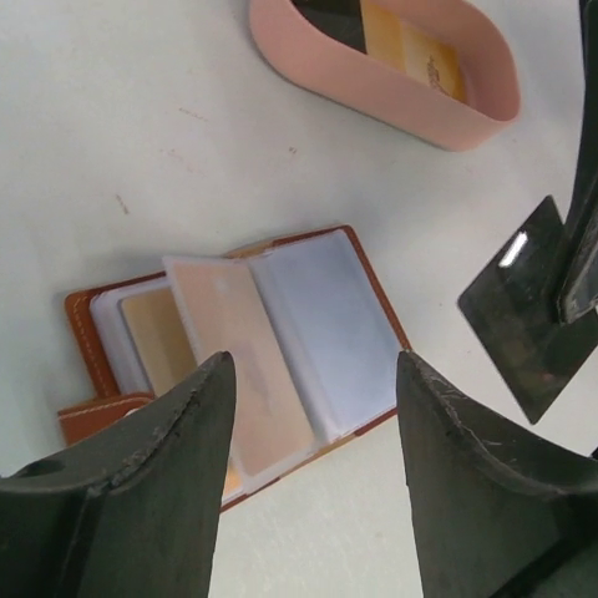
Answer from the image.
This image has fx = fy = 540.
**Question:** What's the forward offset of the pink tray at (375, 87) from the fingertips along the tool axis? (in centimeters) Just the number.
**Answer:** 21.1

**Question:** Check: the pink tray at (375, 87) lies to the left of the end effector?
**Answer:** nope

